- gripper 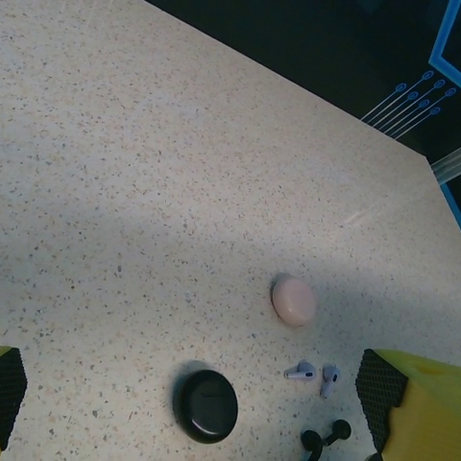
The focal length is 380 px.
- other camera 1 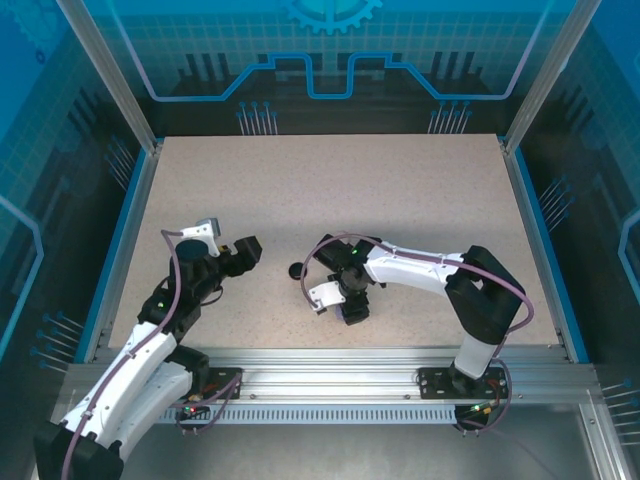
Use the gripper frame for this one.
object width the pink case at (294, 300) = 5.0 cm
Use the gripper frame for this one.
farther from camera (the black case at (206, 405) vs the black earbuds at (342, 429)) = The black earbuds
